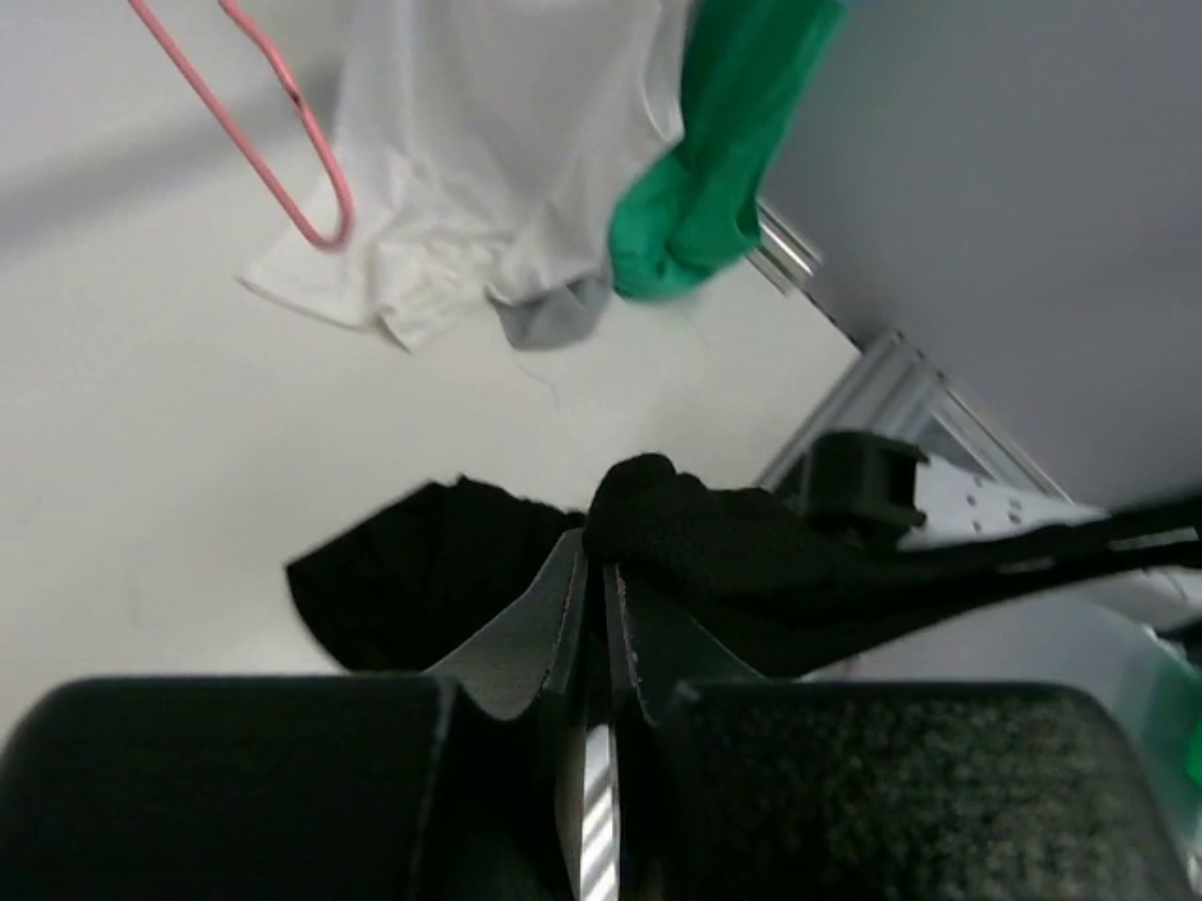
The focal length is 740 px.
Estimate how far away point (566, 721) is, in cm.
7.7
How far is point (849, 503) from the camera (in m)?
0.474
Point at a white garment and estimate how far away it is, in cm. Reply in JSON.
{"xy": [498, 122], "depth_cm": 56.3}
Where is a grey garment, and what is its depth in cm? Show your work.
Location: (560, 318)
Edges: (505, 331), (607, 302)
Size in the image = √((607 − 505)² + (331 − 302)²) = 106 px
Real size ≈ 9.0 cm
Distance = focal length × real size ÷ size in the image = 740 × 9.0 ÷ 106 = 62.8 cm
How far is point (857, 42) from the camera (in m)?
0.614
